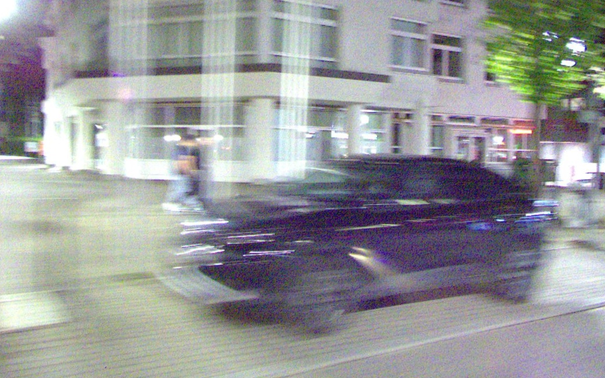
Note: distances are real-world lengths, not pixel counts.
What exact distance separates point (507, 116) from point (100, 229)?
89.5 feet

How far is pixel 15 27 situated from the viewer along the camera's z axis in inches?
693

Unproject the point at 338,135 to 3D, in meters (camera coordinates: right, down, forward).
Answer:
(1.64, -2.44, 25.57)

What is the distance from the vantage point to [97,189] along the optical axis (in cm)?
1767

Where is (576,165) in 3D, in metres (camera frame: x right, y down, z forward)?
(17.76, -1.53, 37.46)

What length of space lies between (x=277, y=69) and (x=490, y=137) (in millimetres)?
16005

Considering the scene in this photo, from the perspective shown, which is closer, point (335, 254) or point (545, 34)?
point (335, 254)

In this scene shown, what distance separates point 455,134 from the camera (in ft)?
95.4

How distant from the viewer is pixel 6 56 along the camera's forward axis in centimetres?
2238

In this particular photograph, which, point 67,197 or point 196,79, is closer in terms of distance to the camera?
point 67,197

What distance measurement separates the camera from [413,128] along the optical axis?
26.5 metres

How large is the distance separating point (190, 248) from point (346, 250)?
142cm

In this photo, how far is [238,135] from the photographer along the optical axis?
22875mm

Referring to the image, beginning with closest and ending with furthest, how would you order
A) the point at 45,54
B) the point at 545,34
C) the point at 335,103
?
the point at 545,34 → the point at 335,103 → the point at 45,54

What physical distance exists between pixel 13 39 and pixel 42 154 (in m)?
27.4

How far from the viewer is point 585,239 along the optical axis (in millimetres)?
10878

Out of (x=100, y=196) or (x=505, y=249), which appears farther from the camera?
(x=100, y=196)

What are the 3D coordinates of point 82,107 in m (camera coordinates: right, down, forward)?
(-12.15, -4.31, 28.51)

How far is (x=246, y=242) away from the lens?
177 inches

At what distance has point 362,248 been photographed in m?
4.90

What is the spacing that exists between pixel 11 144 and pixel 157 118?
2963 cm

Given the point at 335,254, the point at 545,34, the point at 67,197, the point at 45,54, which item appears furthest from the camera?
the point at 45,54

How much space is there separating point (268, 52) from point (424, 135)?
350 inches
